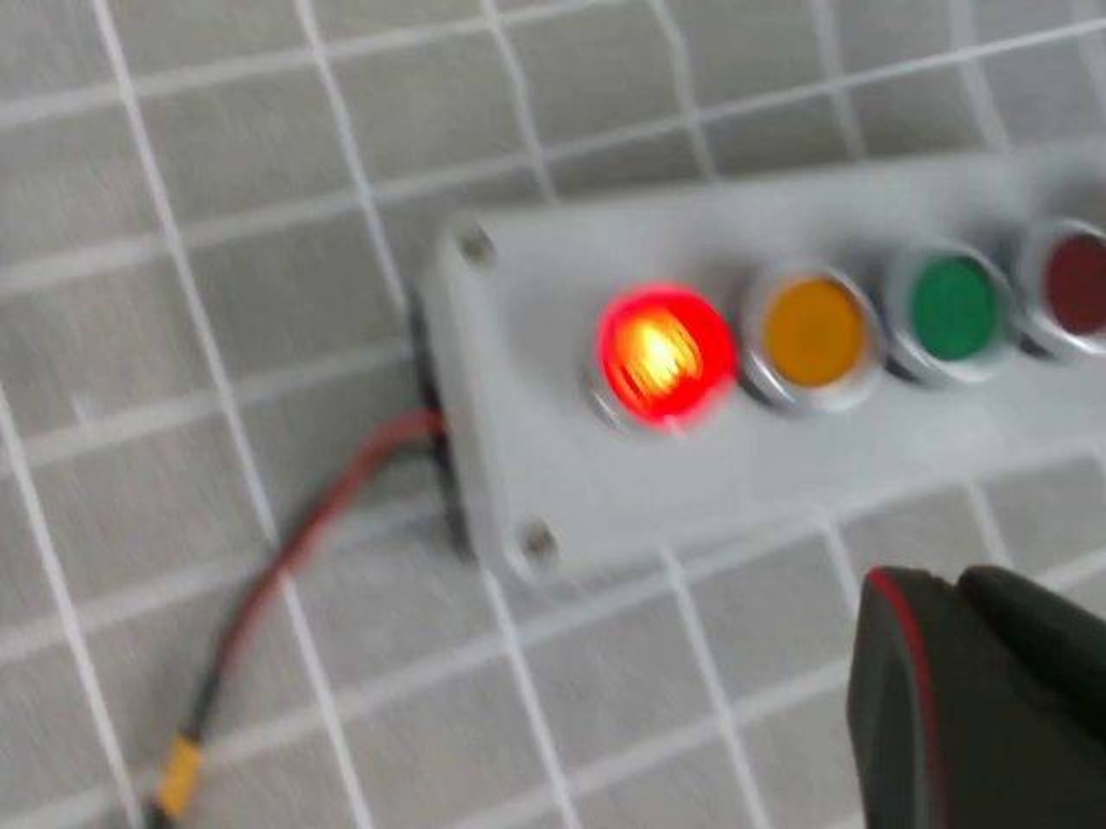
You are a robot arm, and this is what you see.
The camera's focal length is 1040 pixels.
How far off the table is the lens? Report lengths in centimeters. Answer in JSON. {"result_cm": 26.1}
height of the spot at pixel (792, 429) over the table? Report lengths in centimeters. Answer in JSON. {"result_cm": 6.7}
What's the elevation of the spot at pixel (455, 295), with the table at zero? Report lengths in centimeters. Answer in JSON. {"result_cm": 6.5}
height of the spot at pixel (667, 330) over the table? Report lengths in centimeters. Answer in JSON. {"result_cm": 8.0}
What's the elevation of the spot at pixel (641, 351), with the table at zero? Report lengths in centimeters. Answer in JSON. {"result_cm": 7.9}
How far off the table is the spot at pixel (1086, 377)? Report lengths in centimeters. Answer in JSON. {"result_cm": 6.6}
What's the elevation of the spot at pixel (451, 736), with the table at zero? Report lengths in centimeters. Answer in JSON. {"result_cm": 0.0}
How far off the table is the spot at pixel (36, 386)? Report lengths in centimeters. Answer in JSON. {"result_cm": 0.0}
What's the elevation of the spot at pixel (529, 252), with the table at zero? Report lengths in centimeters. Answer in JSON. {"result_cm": 6.7}
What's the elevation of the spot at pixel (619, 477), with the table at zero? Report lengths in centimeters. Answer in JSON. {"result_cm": 6.7}
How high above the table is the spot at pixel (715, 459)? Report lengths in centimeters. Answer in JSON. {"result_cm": 6.7}
